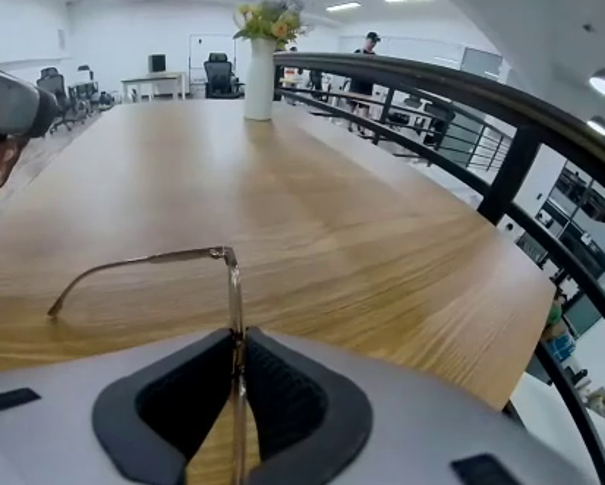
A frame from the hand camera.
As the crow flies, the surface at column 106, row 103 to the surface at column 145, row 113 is 5088 mm.
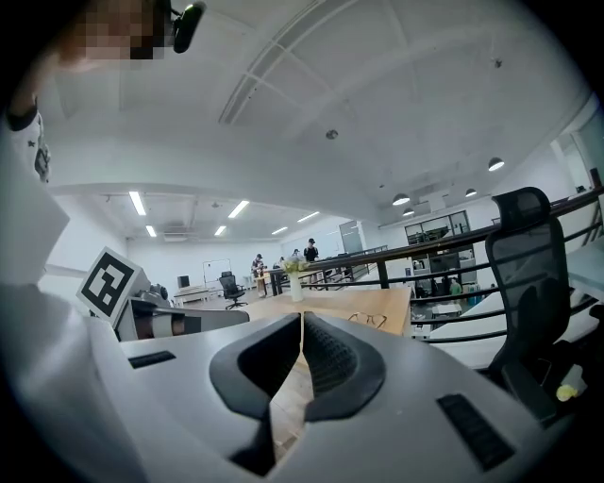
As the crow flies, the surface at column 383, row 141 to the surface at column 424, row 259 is 5811 mm.
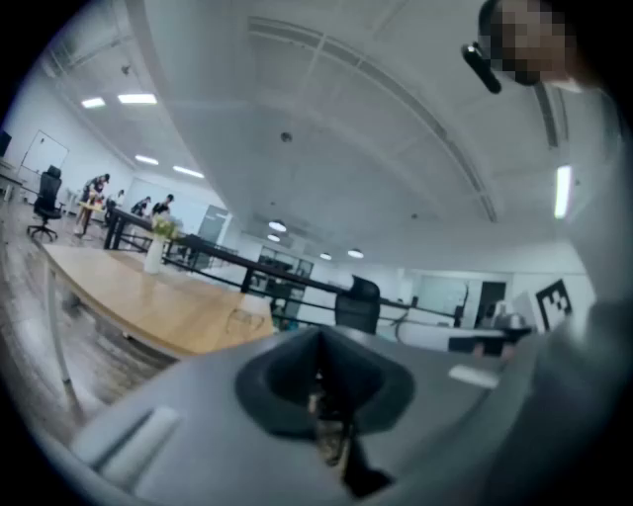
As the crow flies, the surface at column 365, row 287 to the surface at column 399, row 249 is 4613 mm.
